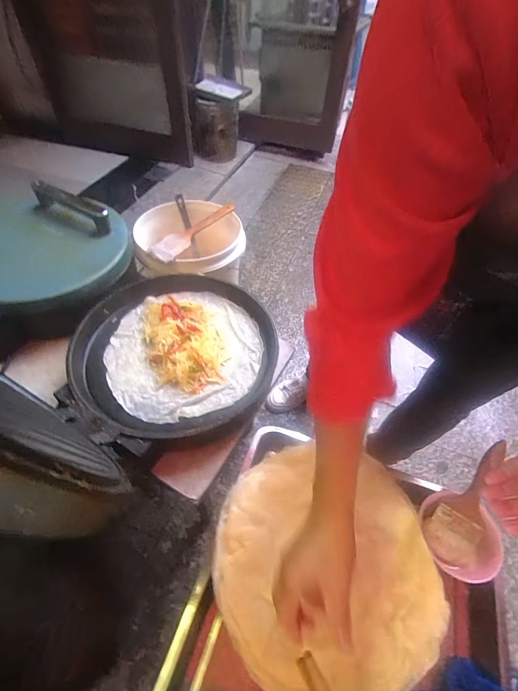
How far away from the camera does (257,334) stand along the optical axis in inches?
24.67

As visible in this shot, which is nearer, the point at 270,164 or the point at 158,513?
the point at 158,513

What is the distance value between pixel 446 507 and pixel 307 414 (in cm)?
56.6

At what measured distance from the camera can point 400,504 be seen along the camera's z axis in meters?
0.48

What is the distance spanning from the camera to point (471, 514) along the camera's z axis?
476mm

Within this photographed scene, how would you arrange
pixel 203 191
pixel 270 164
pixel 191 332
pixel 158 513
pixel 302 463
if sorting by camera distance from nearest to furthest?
1. pixel 302 463
2. pixel 191 332
3. pixel 158 513
4. pixel 203 191
5. pixel 270 164

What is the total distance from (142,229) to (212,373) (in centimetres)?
51.5

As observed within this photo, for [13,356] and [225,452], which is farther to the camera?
[13,356]

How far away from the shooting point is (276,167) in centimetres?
225.6

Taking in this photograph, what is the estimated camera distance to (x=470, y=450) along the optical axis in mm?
1166

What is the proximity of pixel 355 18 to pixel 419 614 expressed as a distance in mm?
2921

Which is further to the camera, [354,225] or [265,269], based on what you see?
[265,269]

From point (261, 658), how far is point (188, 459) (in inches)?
10.06

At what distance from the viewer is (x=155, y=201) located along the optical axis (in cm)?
187.4

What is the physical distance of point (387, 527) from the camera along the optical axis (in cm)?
47.4

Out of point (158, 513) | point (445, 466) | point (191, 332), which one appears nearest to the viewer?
point (191, 332)

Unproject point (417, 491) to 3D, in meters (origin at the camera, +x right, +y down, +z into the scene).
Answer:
(0.250, 0.231, 0.509)

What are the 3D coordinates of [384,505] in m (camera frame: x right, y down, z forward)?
(0.189, 0.242, 0.487)

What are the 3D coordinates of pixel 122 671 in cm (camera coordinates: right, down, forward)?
(-28.8, 68.6, 67.9)

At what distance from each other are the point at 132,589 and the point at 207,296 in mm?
707

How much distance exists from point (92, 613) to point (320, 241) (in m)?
0.92

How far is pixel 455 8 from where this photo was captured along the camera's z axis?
120 millimetres

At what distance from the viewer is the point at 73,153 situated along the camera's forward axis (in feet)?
6.95
